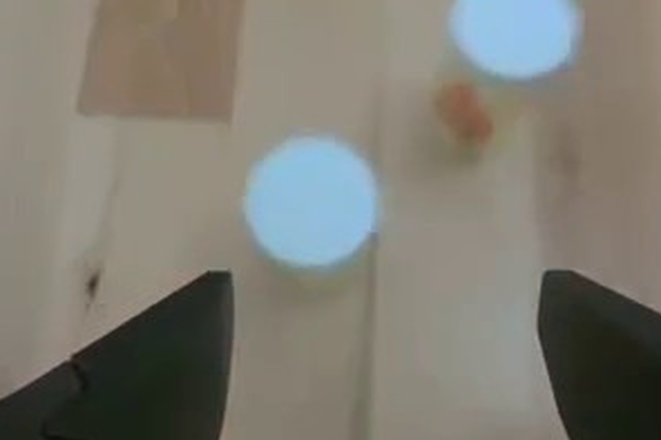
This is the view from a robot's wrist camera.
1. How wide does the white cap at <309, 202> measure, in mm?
26 millimeters
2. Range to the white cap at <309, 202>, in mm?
144 millimeters
